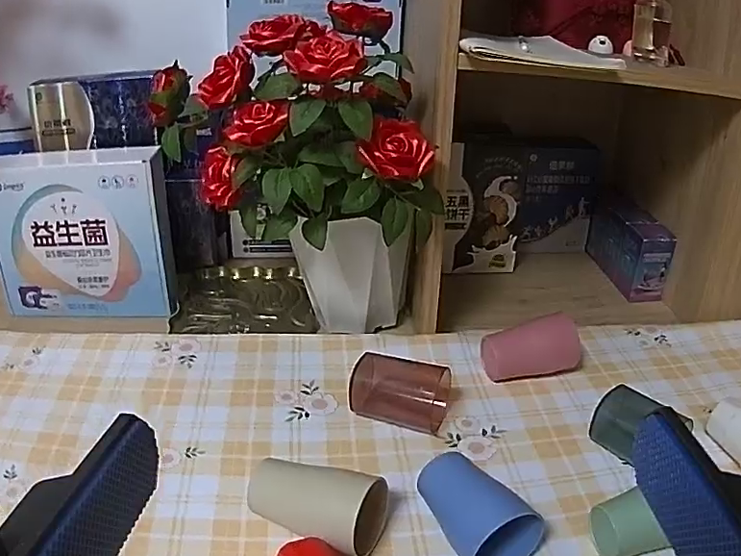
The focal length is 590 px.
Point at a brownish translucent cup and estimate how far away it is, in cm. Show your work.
Location: (387, 389)
Opposite edges: (350, 382), (449, 402)
Apparent span = √((449 − 350)² + (402 − 382)²) = 101 px
Physical span ≈ 10.2 cm
Depth = focal length × physical span ÷ apparent span = 590 × 10.2 ÷ 101 = 59.6 cm
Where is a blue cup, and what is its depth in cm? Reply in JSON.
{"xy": [468, 493], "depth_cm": 44.3}
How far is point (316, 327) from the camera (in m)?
0.81
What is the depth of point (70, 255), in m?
0.75
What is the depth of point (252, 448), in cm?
55.5
